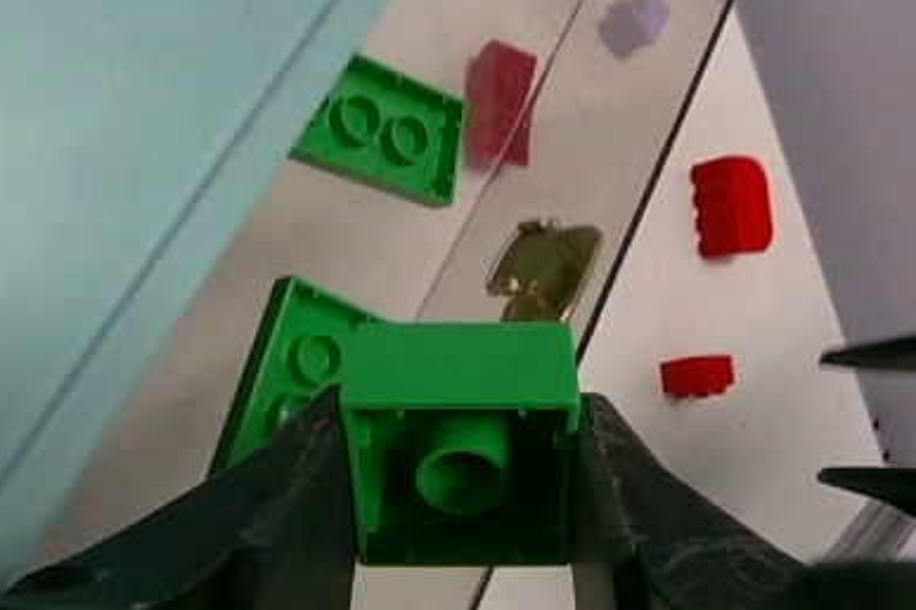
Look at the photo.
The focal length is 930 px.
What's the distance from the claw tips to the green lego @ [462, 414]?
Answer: 0.02 metres
